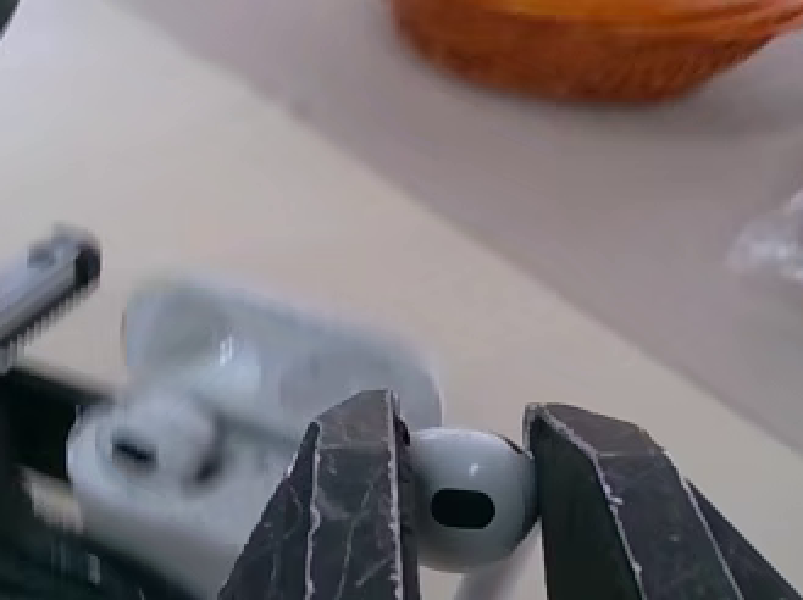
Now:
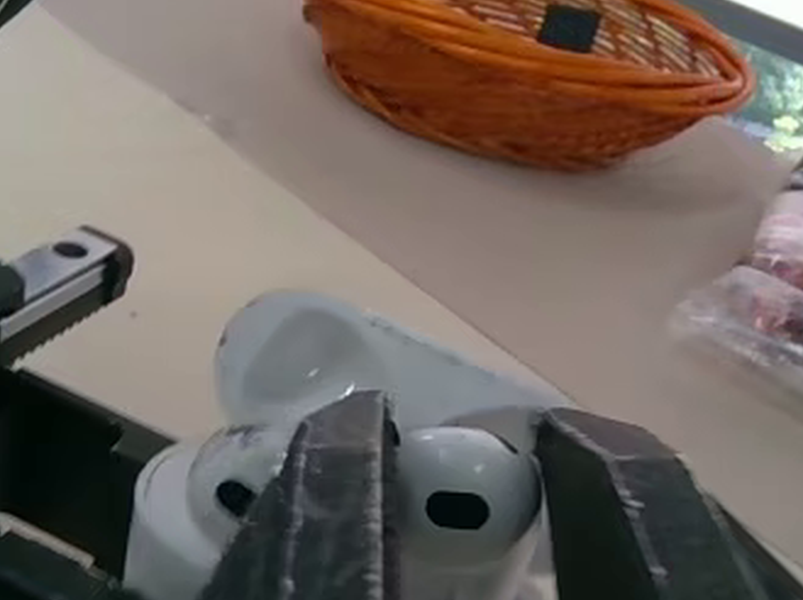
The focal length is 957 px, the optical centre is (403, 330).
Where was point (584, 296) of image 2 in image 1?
[649, 234]
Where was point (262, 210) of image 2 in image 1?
[336, 185]
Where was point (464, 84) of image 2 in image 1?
[522, 37]
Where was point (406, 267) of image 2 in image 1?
[471, 224]
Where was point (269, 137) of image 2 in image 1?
[344, 111]
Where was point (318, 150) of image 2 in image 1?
[391, 117]
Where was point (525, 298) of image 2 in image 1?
[588, 243]
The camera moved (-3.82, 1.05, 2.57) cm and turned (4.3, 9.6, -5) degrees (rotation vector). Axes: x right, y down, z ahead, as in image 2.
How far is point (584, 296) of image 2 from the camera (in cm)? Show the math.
Same point in image 1: (649, 234)
Lens distortion: small
With the camera's turn undone = (649, 234) rotated by (-4.3, -9.6, 5) degrees = (487, 322)
Disparity in x = 487 − 584 = -97 px
Pixels from centre = 487 − 403 = 84 px
Depth = (focal length × move right − pixels from centre × move ahead) ÷ disparity = (957 × (-3.82) − 84 × 2.57) ÷ (-97) = (-3655.74 − 215.88) ÷ (-97) = -3871.62 ÷ (-97) = 39.9 cm
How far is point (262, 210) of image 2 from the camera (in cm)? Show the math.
Same point in image 1: (336, 185)
Lens distortion: small
With the camera's turn undone = (336, 185) rotated by (-4.3, -9.6, 5) degrees = (183, 243)
Disparity in x = 183 − 262 = -79 px
Pixels from centre = 183 − 403 = -220 px
Depth = (focal length × move right − pixels from centre × move ahead) ÷ disparity = (957 × (-3.82) − (-220) × 2.57) ÷ (-79) = (-3655.74 − (-565.4)) ÷ (-79) = -3090.34 ÷ (-79) = 39.1 cm
